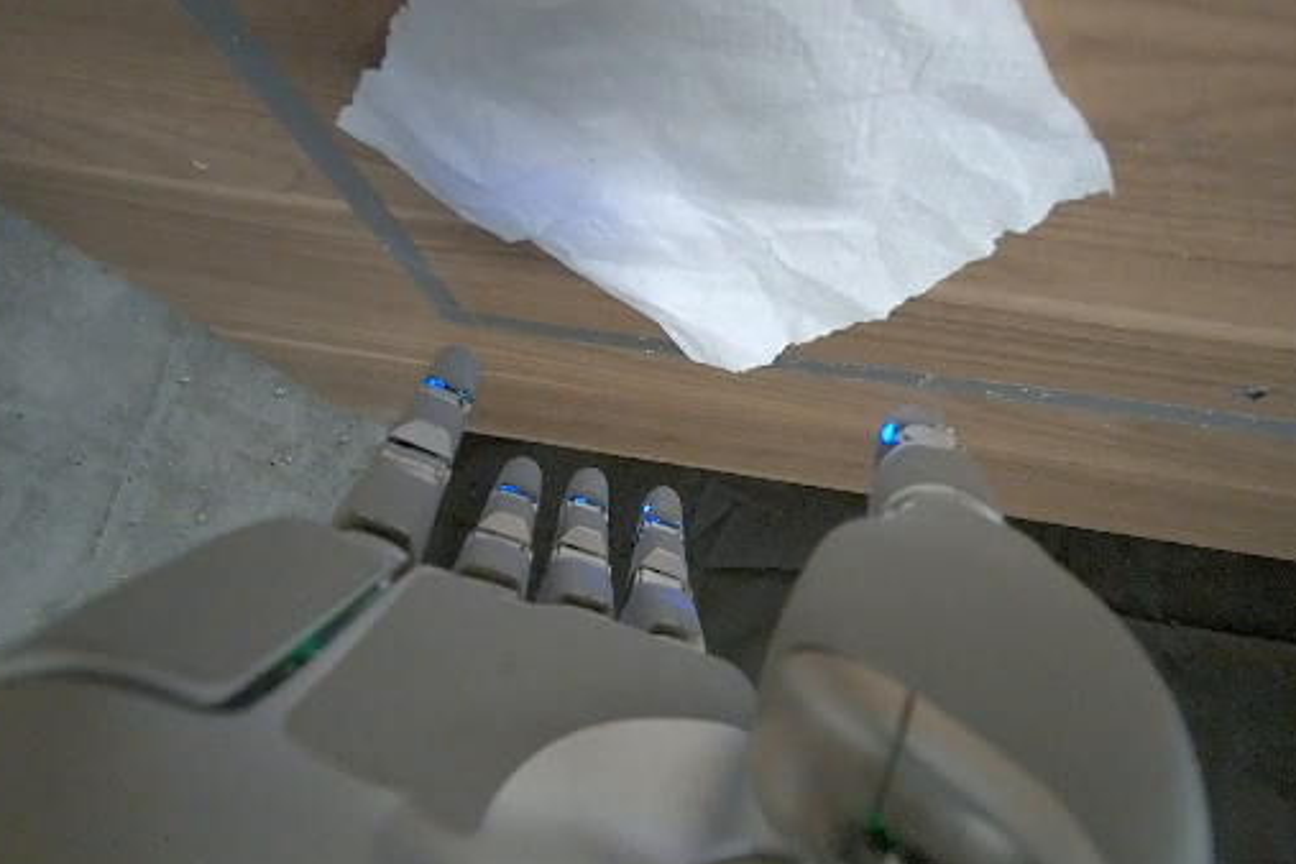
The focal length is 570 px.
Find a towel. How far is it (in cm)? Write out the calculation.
Position in the image: (740, 149)
Endpoints: (420, 184), (1113, 184)
Apparent span = 1113 − 420 = 693 px
Real span ≈ 23.7 cm
Depth = focal length × real span ÷ apparent span = 570 × 23.7 ÷ 693 = 19.5 cm
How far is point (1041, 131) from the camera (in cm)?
15.8
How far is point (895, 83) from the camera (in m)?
0.149
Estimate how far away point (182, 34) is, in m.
0.176
